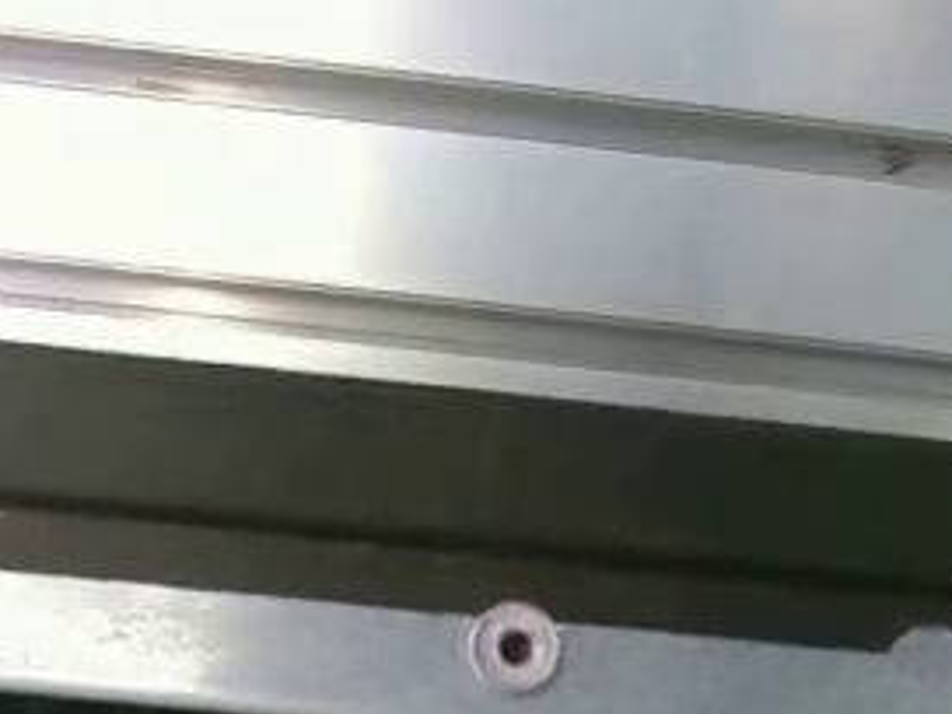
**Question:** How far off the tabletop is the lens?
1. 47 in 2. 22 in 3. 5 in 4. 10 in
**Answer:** 4. 10 in

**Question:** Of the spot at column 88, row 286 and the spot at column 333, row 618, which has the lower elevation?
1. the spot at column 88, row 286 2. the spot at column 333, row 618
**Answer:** 1. the spot at column 88, row 286

